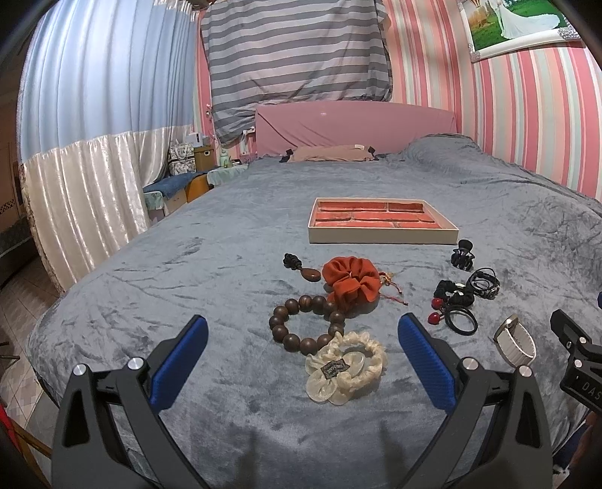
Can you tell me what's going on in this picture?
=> A robot gripper is held over a bed with a grey blanket, where hair accessories, a beaded bracelet, a watch and a shallow tray are laid out in a room with striped wallpaper.
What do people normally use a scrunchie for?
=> It is used to tie back hair, such as in a ponytail or bun.
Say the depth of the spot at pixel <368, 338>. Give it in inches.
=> 8.7
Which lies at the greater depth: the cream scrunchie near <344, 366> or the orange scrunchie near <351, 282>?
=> orange scrunchie
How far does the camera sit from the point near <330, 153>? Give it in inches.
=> 71.7
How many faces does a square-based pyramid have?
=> Five faces
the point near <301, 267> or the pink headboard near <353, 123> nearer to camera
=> point near <301, 267>
